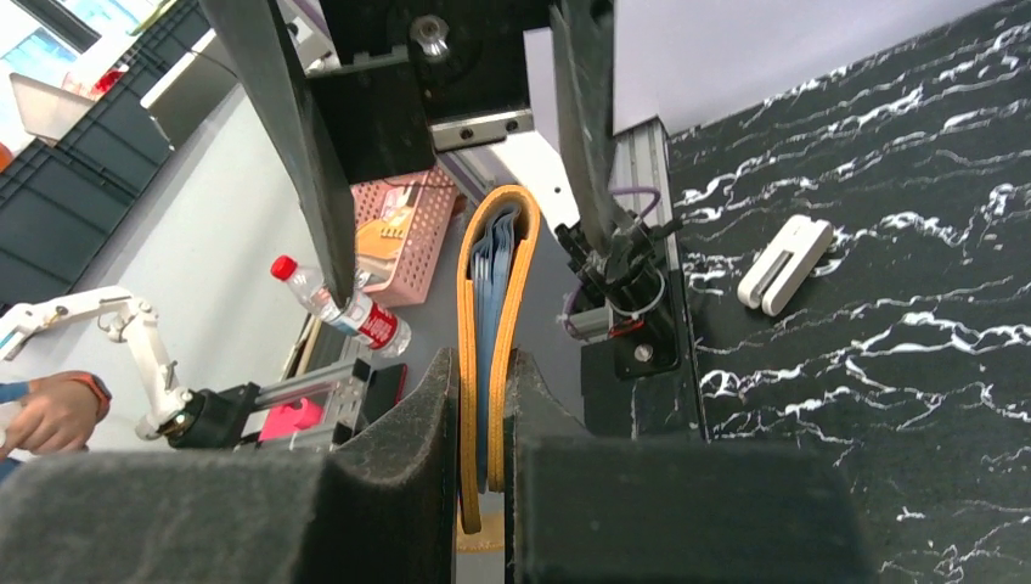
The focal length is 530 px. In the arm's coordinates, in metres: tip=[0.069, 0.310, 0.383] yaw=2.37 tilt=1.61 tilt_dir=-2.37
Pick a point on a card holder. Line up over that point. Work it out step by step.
Card holder: pixel (493, 292)
Where the gripper would land: below the image
Offset right in the image ≈ 0.019 m
Offset up in the image ≈ -0.004 m
Image right, in the arm's axes = (cos(yaw), sin(yaw)) = (cos(2.37), sin(2.37)) = (-0.717, 0.697)
Image up, in the arm's axes = (-sin(yaw), cos(yaw)) = (-0.697, -0.717)
Move = offset right × image right + offset up × image up = 0.019 × (-0.717, 0.697) + (-0.004) × (-0.697, -0.717) = (-0.011, 0.016) m
Goal = tip + move = (0.069, 0.310) + (-0.011, 0.016) = (0.058, 0.326) m
Distance to move = √((-0.011)² + 0.016²) = 0.019 m
Already lined up (within 0.02 m)? 0.019 < 0.02, so yes
